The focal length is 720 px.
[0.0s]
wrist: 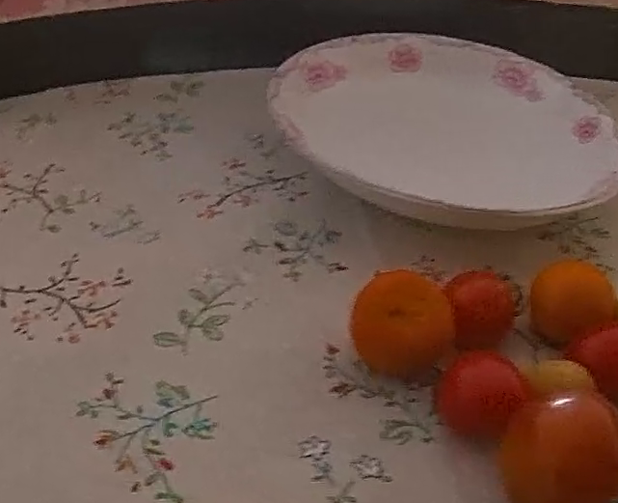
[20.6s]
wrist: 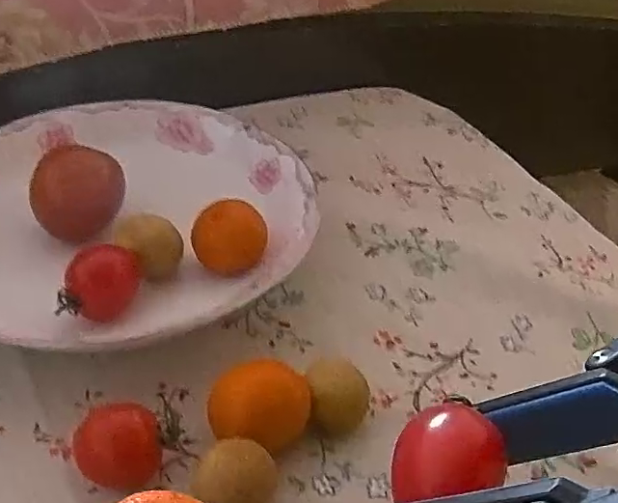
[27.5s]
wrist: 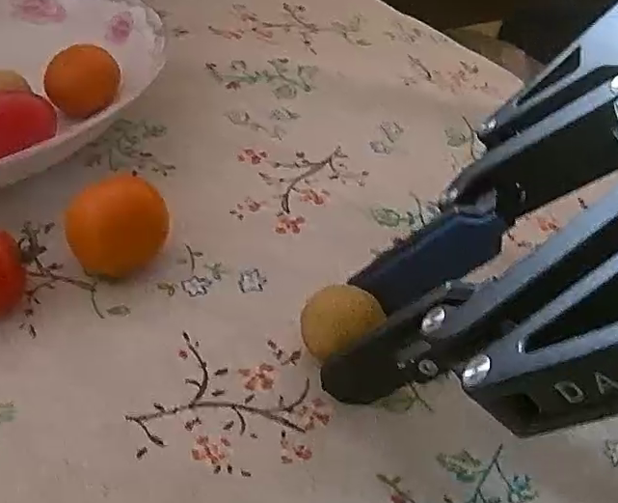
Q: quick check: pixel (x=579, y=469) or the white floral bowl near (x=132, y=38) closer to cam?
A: pixel (x=579, y=469)
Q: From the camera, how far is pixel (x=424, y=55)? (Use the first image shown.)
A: 419 millimetres
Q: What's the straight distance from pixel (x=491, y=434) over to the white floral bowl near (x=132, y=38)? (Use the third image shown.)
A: 233 millimetres
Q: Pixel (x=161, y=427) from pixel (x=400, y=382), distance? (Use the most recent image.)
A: 68 millimetres
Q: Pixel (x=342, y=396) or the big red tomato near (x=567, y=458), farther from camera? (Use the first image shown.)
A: pixel (x=342, y=396)
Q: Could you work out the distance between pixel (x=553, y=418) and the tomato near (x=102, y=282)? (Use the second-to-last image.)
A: 170 millimetres
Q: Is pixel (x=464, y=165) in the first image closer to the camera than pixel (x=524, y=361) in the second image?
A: no
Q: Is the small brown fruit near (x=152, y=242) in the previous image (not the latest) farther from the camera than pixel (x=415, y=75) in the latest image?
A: no
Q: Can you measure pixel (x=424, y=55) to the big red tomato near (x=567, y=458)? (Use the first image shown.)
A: 285 millimetres
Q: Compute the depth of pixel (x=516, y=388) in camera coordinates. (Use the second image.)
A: 276 millimetres
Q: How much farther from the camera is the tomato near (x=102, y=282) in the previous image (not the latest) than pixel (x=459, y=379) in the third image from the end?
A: 35 millimetres
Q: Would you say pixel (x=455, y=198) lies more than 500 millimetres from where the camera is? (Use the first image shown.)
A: no
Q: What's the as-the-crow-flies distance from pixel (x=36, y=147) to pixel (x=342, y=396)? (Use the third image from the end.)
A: 226 millimetres
